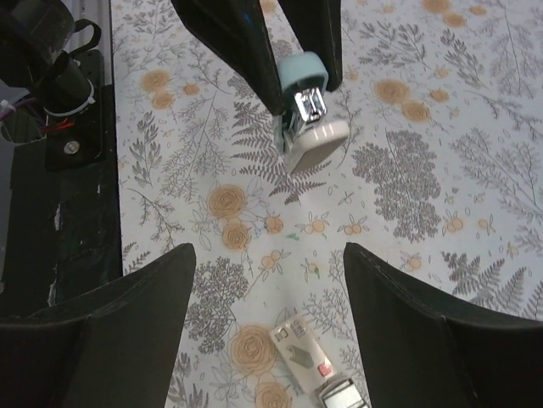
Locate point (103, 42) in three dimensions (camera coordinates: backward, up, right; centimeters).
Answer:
(-49.1, 24.5, -25.0)

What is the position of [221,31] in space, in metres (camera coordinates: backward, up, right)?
(-0.178, 0.094, -0.027)

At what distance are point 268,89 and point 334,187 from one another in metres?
0.19

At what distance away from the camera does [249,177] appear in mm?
359

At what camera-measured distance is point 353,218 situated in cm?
32.8

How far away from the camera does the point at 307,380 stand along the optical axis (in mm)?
253

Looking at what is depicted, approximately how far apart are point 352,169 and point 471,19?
29.6 cm

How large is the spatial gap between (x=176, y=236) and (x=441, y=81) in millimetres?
358

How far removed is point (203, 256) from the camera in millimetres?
323

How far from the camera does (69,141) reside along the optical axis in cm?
40.0

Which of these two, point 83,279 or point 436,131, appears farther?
point 436,131

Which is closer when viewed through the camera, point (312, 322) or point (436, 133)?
point (312, 322)

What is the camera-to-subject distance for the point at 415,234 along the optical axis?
316 mm

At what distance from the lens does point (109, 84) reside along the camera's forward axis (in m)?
0.45

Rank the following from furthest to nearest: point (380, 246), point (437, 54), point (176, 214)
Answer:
point (437, 54) → point (176, 214) → point (380, 246)

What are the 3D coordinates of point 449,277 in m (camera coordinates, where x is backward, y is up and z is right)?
(-0.295, -0.062, 0.158)

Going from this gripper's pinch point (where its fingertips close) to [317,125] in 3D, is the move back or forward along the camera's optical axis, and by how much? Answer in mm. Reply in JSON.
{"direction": "forward", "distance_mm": 30}

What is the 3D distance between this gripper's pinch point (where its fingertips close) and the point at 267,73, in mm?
87

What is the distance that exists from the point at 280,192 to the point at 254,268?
8.4 centimetres

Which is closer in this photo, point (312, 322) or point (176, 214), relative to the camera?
point (312, 322)

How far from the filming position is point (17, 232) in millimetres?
353

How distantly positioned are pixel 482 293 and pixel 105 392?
308mm

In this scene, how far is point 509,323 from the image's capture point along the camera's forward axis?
61 mm

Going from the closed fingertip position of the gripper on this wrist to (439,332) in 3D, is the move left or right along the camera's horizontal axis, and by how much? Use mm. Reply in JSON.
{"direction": "right", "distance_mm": 35}

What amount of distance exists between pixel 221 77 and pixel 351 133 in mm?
185

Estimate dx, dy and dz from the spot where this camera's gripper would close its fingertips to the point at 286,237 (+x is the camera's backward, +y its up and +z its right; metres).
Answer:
(-0.176, -0.010, 0.015)

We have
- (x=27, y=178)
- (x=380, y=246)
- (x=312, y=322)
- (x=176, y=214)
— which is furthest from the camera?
(x=27, y=178)
